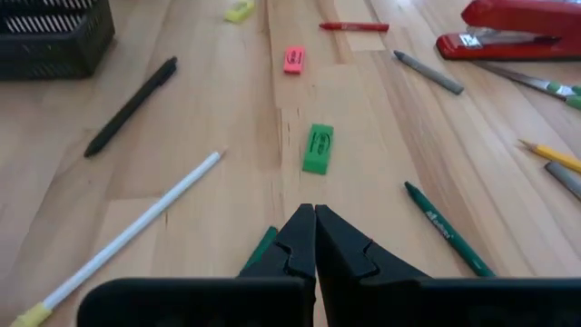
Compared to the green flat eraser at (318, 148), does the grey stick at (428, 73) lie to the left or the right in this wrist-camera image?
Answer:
Right.
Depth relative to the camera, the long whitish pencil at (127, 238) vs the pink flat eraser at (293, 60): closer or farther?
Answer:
Closer.
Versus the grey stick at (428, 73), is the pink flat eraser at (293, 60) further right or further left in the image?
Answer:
Left.
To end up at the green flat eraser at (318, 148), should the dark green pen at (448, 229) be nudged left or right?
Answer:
Left.
